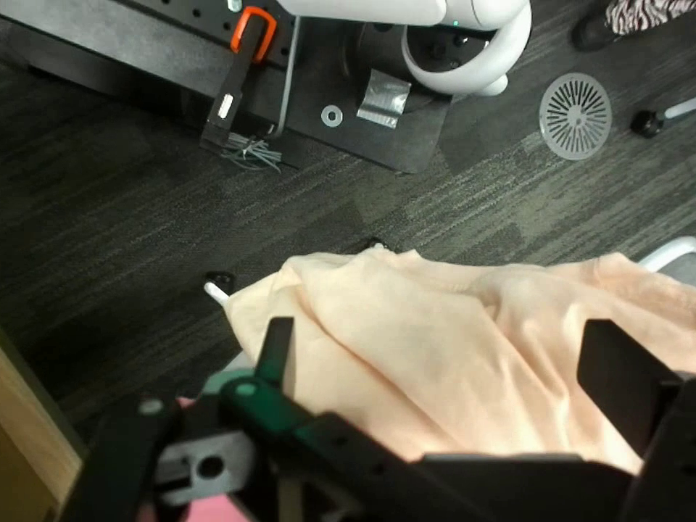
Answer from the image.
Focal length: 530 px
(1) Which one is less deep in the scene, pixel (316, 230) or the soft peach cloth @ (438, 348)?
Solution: soft peach cloth @ (438, 348)
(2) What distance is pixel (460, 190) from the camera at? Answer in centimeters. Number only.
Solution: 138.6
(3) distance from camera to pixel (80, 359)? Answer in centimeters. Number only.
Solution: 117.2
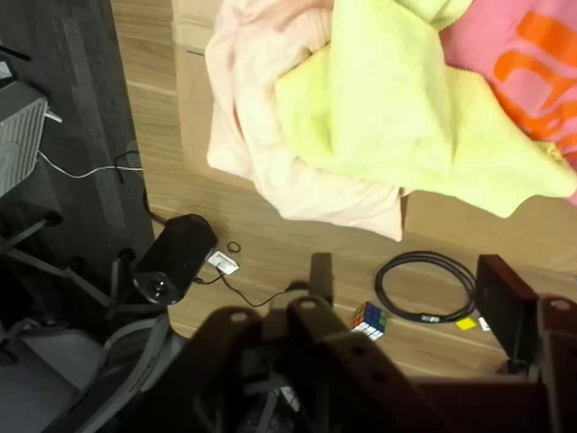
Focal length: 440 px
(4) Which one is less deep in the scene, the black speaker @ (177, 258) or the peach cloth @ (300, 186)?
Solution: peach cloth
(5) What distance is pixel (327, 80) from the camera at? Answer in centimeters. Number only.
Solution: 32.9
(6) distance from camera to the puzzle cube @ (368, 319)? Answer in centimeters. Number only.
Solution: 97.4
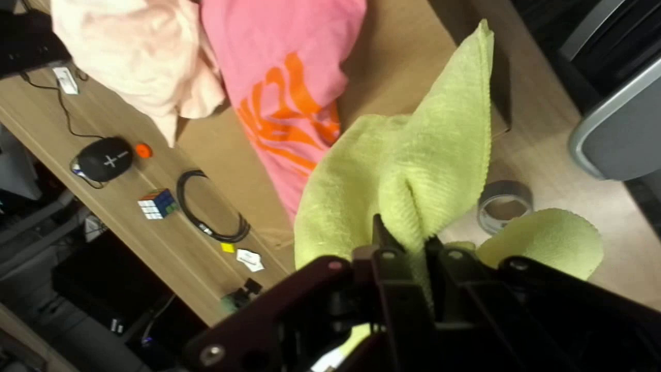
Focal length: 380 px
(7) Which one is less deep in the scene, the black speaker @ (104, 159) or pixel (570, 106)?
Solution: pixel (570, 106)
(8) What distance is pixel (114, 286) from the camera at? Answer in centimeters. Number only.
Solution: 223.5
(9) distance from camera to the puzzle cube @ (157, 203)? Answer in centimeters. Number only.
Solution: 97.3
